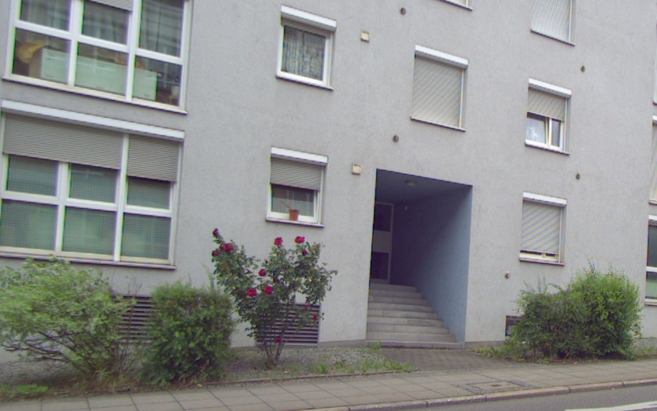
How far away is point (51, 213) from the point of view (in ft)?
38.5

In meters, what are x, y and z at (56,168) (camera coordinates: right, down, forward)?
(-4.50, -0.55, 11.88)

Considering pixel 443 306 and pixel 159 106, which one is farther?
pixel 443 306

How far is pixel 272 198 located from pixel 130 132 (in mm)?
2781

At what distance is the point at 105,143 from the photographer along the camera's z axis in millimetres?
12194

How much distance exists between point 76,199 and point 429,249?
8.08m

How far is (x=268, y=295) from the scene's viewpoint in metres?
11.1

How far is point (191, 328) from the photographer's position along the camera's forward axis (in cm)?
970

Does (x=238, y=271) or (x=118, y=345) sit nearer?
(x=118, y=345)

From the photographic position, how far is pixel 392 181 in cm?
1588

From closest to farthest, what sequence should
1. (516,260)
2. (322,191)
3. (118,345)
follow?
1. (118,345)
2. (322,191)
3. (516,260)

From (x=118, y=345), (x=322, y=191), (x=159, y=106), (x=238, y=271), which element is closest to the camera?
(x=118, y=345)

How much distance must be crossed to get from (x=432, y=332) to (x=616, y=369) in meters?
4.68

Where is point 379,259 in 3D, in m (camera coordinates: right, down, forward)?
(1.50, 1.50, 18.65)

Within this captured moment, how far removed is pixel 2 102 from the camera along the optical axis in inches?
455

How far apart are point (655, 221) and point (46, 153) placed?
49.4 ft

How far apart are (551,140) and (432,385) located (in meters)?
9.11

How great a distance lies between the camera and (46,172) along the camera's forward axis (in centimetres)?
1190

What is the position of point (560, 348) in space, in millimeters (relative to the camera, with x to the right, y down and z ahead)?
(4782, 2828, 12595)

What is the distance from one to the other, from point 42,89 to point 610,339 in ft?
37.4

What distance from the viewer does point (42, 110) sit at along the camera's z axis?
1176 cm

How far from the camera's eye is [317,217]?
531 inches

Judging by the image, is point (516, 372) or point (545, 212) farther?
point (545, 212)
